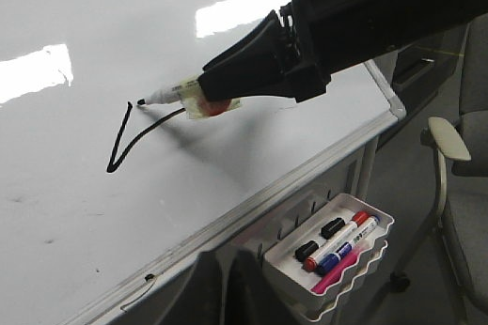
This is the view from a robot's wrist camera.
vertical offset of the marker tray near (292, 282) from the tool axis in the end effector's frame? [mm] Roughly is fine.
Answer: down 256
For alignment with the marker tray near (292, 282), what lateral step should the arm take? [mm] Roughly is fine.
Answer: right 83
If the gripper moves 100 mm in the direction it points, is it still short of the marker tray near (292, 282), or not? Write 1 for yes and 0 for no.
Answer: 1
